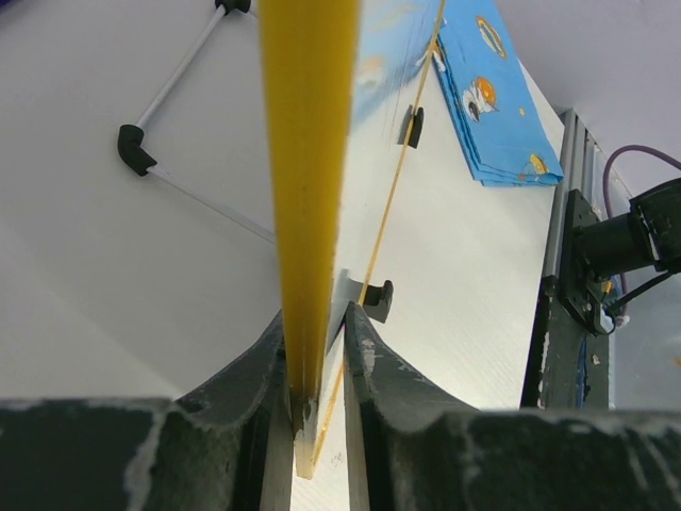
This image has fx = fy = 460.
- the point at x=265, y=352-the point at x=241, y=313 closer to camera: the point at x=265, y=352
- the point at x=505, y=202 distance from lens: 47.6 centimetres
- shallower of the point at x=9, y=392 and the point at x=491, y=285: the point at x=9, y=392
- estimated depth of the point at x=87, y=182: 20.6 centimetres
- the point at x=481, y=394 z-depth: 34.8 centimetres
- the point at x=481, y=394 → the point at x=9, y=392 length: 29.8 centimetres
- measured distance the point at x=87, y=182 to the point at x=491, y=285: 32.3 centimetres
